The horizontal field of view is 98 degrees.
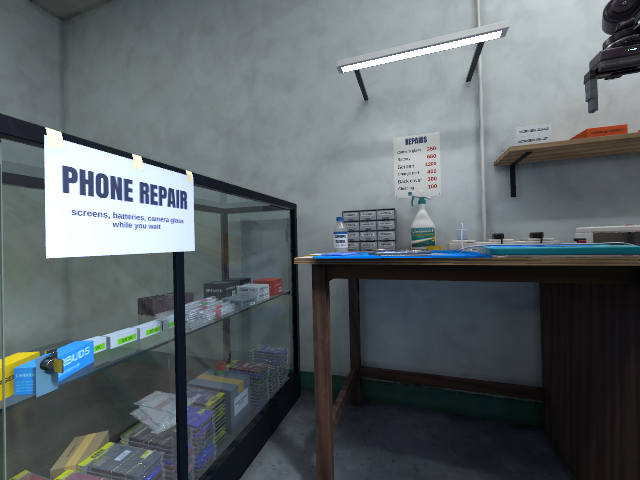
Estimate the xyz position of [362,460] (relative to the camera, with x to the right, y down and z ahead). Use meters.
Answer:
(0.154, 0.801, 1.014)

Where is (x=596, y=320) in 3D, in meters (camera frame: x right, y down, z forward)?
(0.779, 0.227, 0.786)

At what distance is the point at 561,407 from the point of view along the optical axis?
0.992m

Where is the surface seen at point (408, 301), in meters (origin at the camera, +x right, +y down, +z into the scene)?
(0.427, 0.296, 1.346)

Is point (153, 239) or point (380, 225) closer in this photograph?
point (153, 239)

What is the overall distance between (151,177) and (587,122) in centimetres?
158.1

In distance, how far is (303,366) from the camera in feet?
4.986

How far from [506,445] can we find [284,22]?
2.251 metres

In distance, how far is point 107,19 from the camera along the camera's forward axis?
2003mm

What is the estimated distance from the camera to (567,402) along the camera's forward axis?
37.45 inches

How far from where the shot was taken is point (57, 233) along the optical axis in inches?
18.77

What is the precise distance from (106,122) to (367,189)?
6.436 ft

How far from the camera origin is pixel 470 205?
49.64 inches

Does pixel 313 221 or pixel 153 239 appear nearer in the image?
pixel 153 239

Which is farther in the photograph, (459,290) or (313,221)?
(313,221)

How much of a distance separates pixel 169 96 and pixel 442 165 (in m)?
1.739

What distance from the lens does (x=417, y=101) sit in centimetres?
133.3

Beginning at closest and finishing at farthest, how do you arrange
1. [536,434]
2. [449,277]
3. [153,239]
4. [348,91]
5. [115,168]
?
[115,168] → [153,239] → [449,277] → [536,434] → [348,91]

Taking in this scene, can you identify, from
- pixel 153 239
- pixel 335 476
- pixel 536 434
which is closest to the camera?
pixel 153 239

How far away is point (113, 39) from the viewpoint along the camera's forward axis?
1984 millimetres

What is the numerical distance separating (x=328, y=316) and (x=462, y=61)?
1.284 m

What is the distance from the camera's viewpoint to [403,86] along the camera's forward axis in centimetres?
135.4

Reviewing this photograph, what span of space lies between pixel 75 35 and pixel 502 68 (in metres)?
2.905
